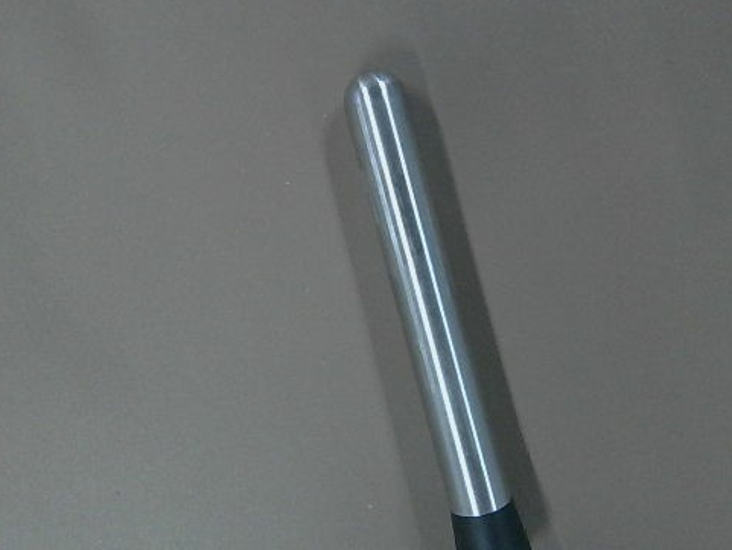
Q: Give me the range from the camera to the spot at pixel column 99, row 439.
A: 28.6 cm.
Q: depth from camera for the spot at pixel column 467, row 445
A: 27.3 cm.
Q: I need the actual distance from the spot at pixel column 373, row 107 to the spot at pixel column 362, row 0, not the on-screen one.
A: 4.8 cm.
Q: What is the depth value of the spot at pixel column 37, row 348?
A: 28.2 cm.
